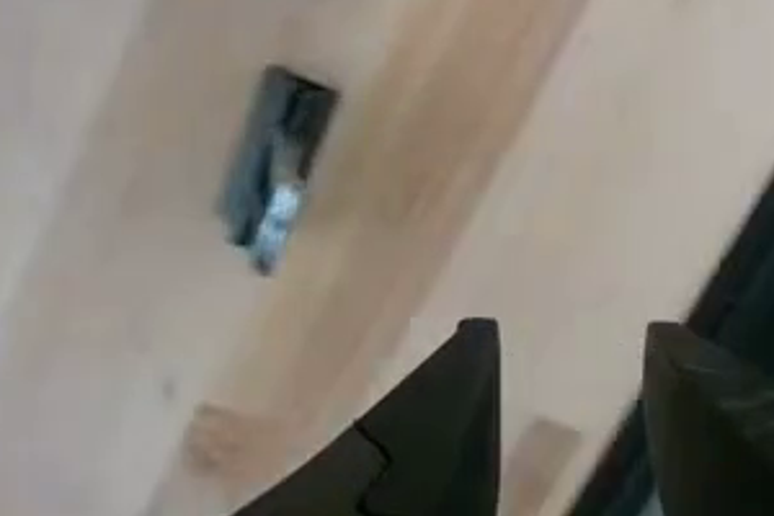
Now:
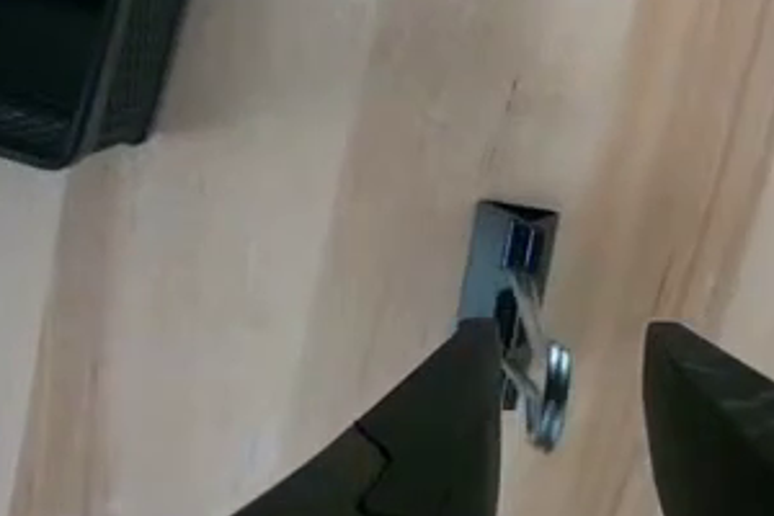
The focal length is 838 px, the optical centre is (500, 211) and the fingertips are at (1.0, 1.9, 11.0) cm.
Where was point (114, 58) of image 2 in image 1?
out of view
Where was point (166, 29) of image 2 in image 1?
out of view
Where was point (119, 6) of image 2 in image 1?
out of view
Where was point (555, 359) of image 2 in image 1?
[286, 198]
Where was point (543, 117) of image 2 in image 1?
[345, 1]
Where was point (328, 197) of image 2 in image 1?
[124, 26]
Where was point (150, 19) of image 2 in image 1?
out of view
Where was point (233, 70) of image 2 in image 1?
out of view
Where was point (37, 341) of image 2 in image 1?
out of view
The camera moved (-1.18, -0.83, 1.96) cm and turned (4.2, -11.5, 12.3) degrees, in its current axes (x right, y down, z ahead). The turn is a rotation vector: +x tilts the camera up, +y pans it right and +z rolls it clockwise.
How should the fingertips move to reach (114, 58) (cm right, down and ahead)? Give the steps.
Same point in image 1: out of view, so can't triangulate
Estimated depth ≈ 11.0 cm
Right of the camera = (x - centre x) · depth / focal length = (114 - 500) · 11.0 / 838 = -5.1 cm
Down from the camera = (y - centre y) · depth / focal length = (58 - 211) · 11.0 / 838 = -2.0 cm
Offset = (right, down, depth) - fingertips = (-5.1, -2.0, 11.0) - (1.0, 1.9, 11.0) = (-6.1, -3.9, 0.0) cm
Would the fingertips close on that exact spot? no
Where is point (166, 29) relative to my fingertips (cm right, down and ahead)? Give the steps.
Same point in image 1: out of view, so can't triangulate
Estimated depth ≈ 13.7 cm
Right of the camera = (x - centre x) · depth / focal length = (166 - 500) · 13.7 / 838 = -5.5 cm
Down from the camera = (y - centre y) · depth / focal length = (29 - 211) · 13.7 / 838 = -3.0 cm
Offset = (right, down, depth) - fingertips = (-5.5, -3.0, 13.7) - (1.0, 1.9, 11.0) = (-6.5, -4.9, 2.7) cm
Would the fingertips close on that exact spot? no
